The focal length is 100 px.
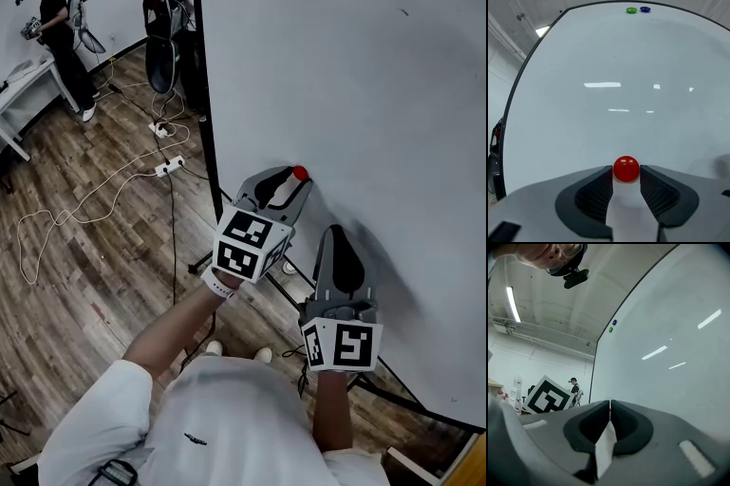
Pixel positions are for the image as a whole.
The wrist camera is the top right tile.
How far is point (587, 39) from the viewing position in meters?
0.162

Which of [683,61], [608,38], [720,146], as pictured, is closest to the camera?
[720,146]

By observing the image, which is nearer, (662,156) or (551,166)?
(662,156)

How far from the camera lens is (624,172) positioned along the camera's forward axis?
0.389 feet

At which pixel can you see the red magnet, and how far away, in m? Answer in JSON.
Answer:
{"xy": [627, 168], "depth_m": 0.118}

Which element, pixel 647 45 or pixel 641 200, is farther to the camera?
pixel 647 45

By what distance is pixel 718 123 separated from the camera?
85mm

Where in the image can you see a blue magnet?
(645, 9)

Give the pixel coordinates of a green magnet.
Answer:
(631, 9)

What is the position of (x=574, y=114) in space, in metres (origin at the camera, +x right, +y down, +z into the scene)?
(-0.047, -0.009, 0.134)

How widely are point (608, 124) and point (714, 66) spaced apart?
0.218m

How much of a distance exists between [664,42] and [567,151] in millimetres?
236

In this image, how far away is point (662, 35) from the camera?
5.14 inches

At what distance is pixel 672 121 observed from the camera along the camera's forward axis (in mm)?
103

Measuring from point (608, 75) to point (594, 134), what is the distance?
0.084 metres

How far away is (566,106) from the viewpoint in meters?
0.139

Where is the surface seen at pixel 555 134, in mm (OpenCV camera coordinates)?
(-77, 19, 136)

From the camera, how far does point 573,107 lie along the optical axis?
13.6cm

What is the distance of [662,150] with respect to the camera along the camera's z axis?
0.330ft

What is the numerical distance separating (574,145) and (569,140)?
0.010 m
